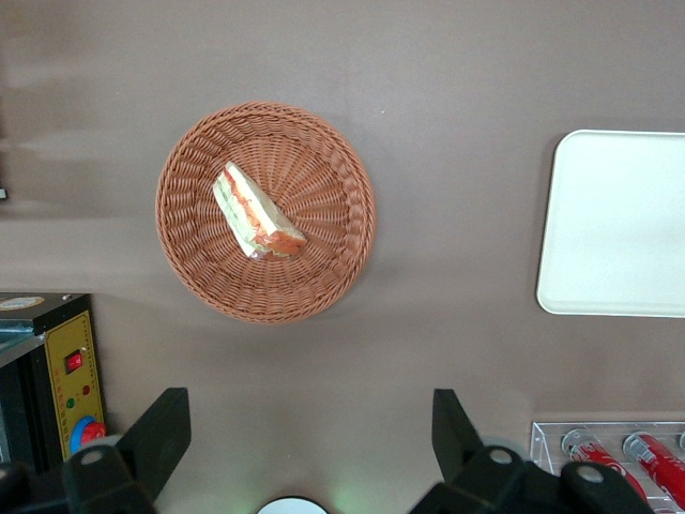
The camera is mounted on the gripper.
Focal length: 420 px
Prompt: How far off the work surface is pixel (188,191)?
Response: 2.2 centimeters

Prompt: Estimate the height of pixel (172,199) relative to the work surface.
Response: 4.0 centimeters

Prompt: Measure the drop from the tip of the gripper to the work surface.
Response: 45.3 centimeters

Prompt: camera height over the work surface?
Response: 60.1 centimeters

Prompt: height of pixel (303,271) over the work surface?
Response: 1.5 centimeters

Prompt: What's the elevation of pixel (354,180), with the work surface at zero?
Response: 4.6 centimeters

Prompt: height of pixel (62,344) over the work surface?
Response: 7.9 centimeters

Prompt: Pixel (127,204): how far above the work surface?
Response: 0.0 centimeters

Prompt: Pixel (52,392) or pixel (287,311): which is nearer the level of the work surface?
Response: Pixel (287,311)

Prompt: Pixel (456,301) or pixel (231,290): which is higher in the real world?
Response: Pixel (231,290)

